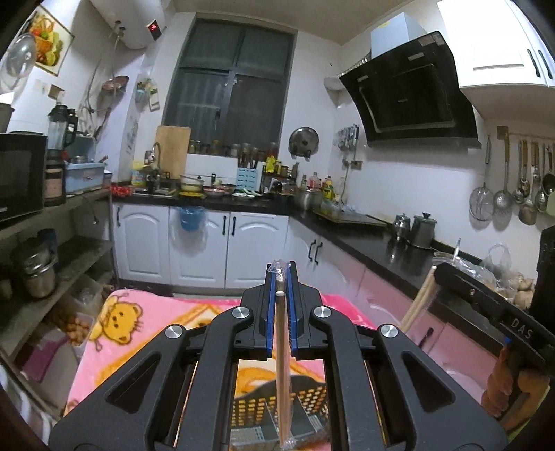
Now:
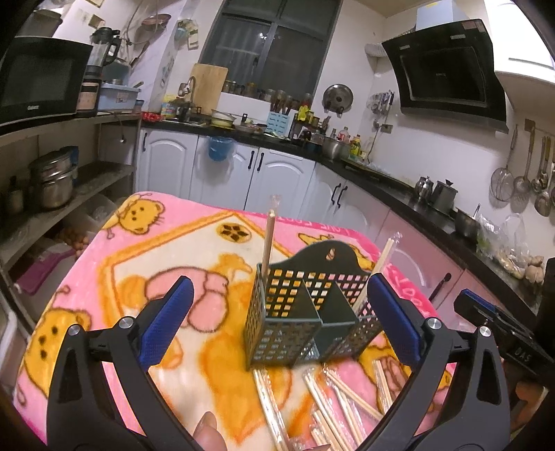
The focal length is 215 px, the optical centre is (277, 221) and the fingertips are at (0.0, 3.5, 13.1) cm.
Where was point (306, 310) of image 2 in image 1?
[269, 431]
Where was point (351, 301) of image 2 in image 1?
[314, 410]
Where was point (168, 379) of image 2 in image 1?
out of view
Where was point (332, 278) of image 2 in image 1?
[294, 395]
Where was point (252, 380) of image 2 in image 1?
out of view
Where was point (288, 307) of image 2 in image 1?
[257, 425]
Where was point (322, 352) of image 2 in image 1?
[299, 440]
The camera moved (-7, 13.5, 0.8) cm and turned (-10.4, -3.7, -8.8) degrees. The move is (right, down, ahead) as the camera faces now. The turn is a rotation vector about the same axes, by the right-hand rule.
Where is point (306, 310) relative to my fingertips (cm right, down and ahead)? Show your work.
In image 1: (269, 431)
Lens distortion: too large to triangulate
Depth by eye ≈ 23.5 cm
Right of the camera ≈ 3.5 cm
Down from the camera ≈ 10.6 cm
Offset = (right, down, depth) − fingertips = (3.5, 10.6, 23.5) − (0.0, 3.5, 13.1) = (3.5, 7.1, 10.4) cm
Between the fingers? no
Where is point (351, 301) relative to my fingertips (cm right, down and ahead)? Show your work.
In image 1: (314, 410)
Lens distortion: too large to triangulate
Depth by eye ≈ 30.3 cm
Right of the camera ≈ 11.6 cm
Down from the camera ≈ 12.6 cm
Offset = (right, down, depth) − fingertips = (11.6, 12.6, 30.3) − (0.0, 3.5, 13.1) = (11.6, 9.1, 17.2) cm
Between the fingers? no
